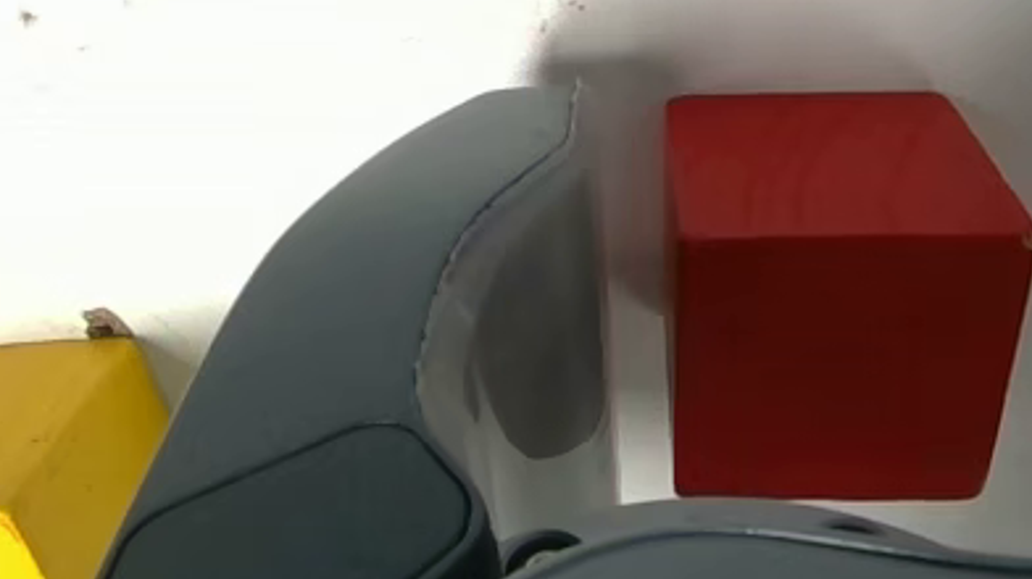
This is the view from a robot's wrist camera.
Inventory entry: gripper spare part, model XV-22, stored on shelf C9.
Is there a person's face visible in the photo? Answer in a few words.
No, there isn't.

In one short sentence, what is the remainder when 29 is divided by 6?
The remainder is 5.

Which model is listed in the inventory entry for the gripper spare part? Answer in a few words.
Model XV-22

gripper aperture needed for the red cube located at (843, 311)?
1.6 inches

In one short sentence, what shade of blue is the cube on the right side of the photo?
The cube on the right is red, not blue.

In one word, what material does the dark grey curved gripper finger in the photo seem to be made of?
Plastic

